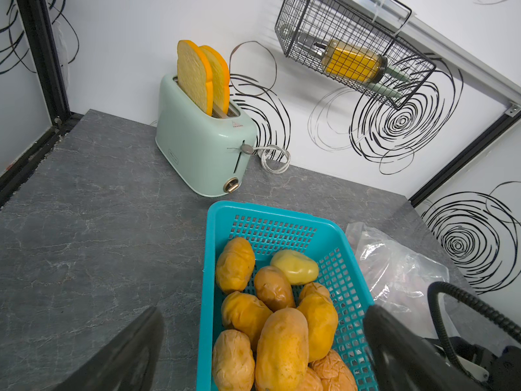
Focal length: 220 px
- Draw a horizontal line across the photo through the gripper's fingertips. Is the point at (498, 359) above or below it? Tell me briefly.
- The point at (498, 359) appears below the gripper's fingertips in the photo.
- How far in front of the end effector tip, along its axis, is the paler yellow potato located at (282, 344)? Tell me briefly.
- Something like 8.9 cm.
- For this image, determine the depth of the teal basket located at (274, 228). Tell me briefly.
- Maybe 40.8 cm.
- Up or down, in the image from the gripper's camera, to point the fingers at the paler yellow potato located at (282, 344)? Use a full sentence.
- Head down to aim at the paler yellow potato located at (282, 344).
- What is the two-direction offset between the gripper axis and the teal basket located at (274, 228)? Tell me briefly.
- Shift 2.3 cm to the right and 14.5 cm down.
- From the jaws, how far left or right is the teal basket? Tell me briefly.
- Close to 2.3 cm to the right.
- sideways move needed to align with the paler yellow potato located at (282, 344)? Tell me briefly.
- 2.3 cm to the right, approximately.
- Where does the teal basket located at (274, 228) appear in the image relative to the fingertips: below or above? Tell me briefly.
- The teal basket located at (274, 228) appears above the fingertips in the image.
